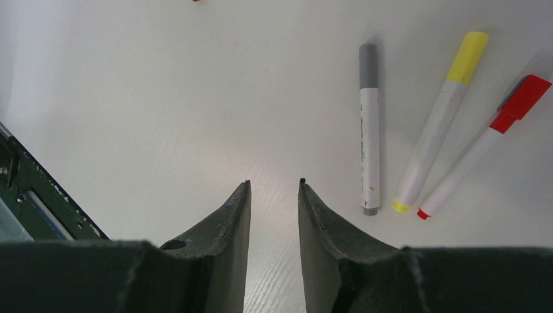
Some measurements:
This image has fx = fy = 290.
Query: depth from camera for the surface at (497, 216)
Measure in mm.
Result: About 179 millimeters
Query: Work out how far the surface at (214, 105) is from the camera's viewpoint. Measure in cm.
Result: About 27.2 centimeters
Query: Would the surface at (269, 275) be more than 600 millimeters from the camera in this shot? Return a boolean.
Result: False
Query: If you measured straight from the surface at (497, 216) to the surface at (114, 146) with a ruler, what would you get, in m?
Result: About 0.382 meters
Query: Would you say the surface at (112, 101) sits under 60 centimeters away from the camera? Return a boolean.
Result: True
